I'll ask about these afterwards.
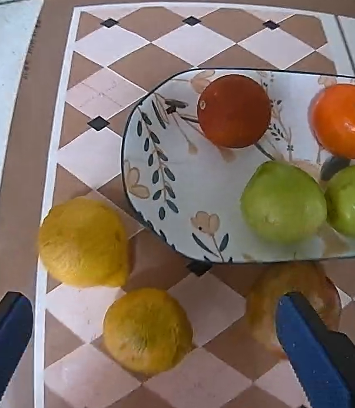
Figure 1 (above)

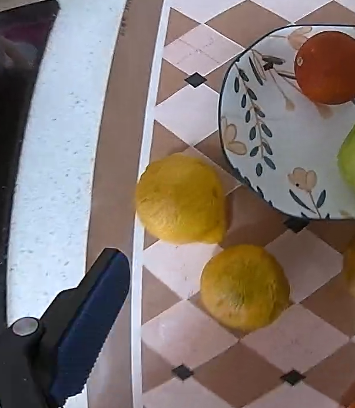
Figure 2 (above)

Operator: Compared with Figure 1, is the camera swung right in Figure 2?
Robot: No
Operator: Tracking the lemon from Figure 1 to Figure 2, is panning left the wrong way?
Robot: Yes
